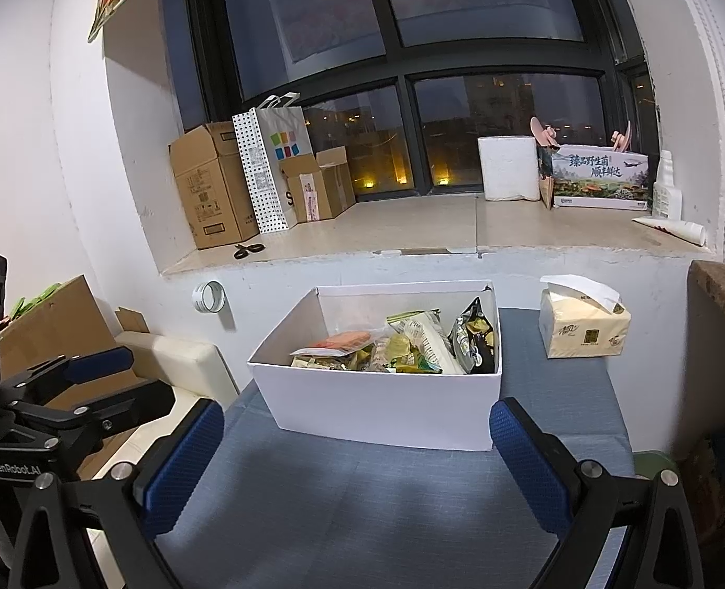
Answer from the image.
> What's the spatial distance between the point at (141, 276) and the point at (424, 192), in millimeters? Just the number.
1022
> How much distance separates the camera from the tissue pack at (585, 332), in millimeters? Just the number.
383
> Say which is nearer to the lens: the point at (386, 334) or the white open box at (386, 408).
white open box at (386, 408)
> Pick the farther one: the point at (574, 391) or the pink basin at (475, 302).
no pink basin visible
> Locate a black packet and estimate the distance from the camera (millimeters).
(475, 340), 361 mm
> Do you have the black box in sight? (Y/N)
N
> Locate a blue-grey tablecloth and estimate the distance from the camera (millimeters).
(360, 513), 279 mm
